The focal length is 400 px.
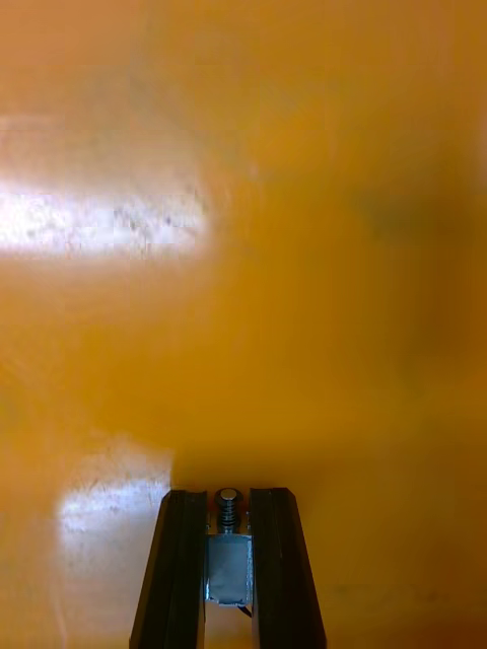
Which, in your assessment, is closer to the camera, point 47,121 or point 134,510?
point 47,121

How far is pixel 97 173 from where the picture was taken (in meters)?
0.083

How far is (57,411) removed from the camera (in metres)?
0.096

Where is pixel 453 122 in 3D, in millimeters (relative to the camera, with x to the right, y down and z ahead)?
(44, -39, 80)

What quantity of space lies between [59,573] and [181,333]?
3.08 inches

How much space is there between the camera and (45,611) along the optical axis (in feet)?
0.369

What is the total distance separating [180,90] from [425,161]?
0.171 feet

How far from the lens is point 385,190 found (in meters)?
0.083

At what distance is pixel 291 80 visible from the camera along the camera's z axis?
78 millimetres

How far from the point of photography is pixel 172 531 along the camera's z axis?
8.5 cm

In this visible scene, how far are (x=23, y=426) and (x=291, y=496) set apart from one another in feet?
0.221

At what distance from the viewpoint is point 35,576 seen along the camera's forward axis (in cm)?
10.9

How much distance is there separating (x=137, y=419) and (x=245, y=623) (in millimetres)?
70

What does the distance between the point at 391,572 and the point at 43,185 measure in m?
0.130

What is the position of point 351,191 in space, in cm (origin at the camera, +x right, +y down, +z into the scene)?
(2.5, -2.6, 8.3)

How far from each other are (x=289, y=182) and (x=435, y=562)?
0.107 metres

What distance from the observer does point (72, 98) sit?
0.080 m

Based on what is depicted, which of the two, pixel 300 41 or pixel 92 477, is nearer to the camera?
pixel 300 41

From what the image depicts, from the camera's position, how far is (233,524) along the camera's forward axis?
98 mm

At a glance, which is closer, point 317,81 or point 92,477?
point 317,81

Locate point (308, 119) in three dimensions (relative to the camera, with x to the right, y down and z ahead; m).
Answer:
(0.015, -0.039, 0.080)
